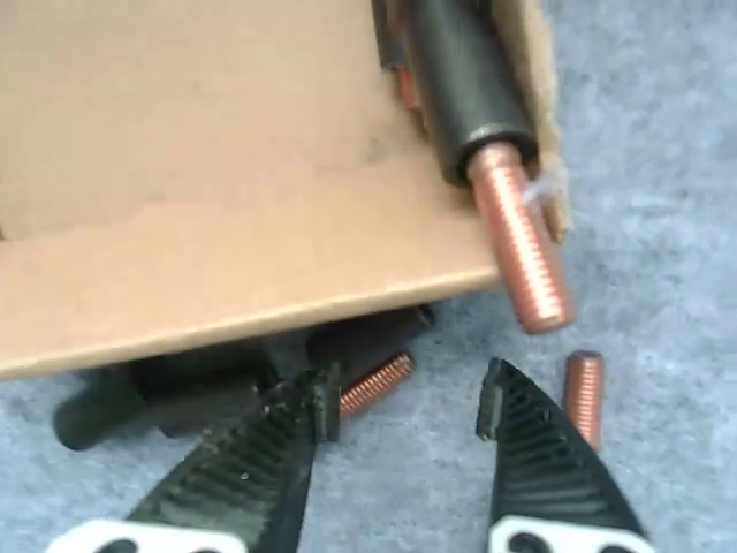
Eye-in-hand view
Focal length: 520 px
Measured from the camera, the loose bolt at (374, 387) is 15 cm away.
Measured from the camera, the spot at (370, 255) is 11 cm away.
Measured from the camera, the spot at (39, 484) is 18 cm away.
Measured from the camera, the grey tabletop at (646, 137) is 13 cm away.
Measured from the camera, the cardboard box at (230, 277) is 11 cm away.
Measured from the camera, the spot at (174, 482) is 8 cm away.
